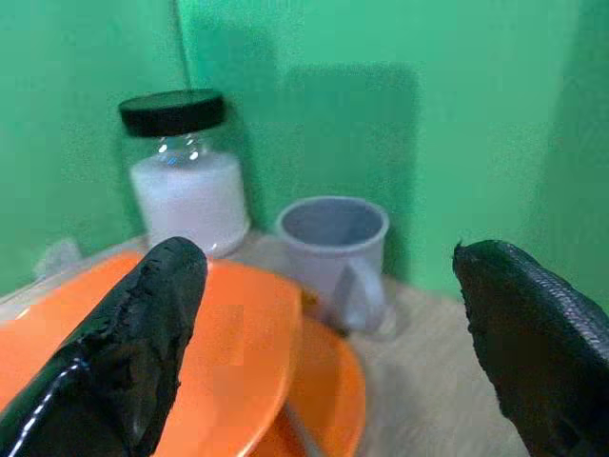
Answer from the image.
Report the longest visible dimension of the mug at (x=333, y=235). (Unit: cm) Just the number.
11.0

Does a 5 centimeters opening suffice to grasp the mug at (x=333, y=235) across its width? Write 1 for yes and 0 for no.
0

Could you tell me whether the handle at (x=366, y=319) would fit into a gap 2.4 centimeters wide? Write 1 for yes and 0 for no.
0

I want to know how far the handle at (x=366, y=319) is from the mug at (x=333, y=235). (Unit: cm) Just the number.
8.0

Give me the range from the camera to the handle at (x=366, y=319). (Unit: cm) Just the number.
29.8

